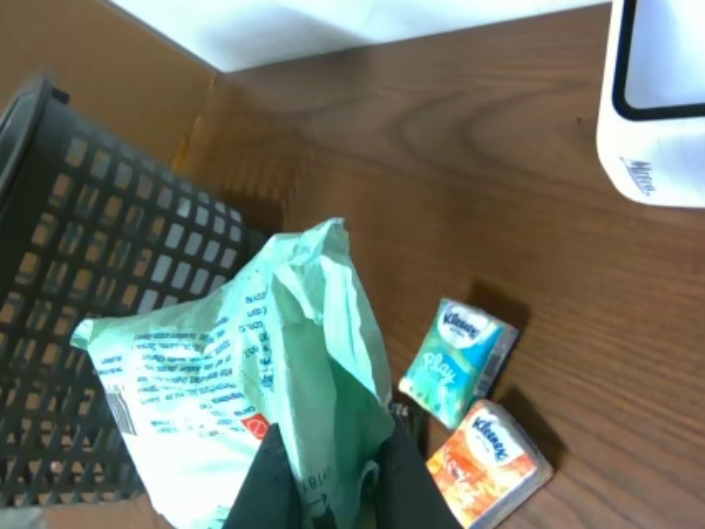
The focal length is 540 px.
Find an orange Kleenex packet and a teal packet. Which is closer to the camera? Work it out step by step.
Orange Kleenex packet: pixel (488, 468), depth ≈ 31.1 cm
Teal packet: pixel (470, 339), depth ≈ 34.9 cm
Depths: 31.1 < 34.9
Closer to the camera: orange Kleenex packet
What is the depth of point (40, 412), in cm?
49.8
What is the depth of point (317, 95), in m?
0.660
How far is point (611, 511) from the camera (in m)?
0.284
